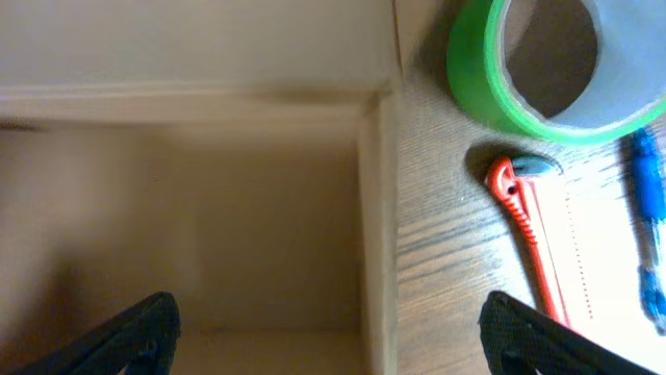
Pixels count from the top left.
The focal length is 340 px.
Query: An arrow in the image starts at the green tape roll at (620,102) and ends at the orange cutter at (516,175). Ignoring vertical movement, which way does it point, left or right?
[a] right
[b] left
Result: [b]
Query: If the photo were cut vertically halfway between the orange cutter at (516,175) and the green tape roll at (620,102), would the green tape roll at (620,102) be on the right or left piece?
[a] right
[b] left
Result: [a]
Query: Tearing strips off a print of this image starting at its bottom, which of the green tape roll at (620,102) or the orange cutter at (516,175) is torn away first?
[a] the orange cutter
[b] the green tape roll
Result: [a]
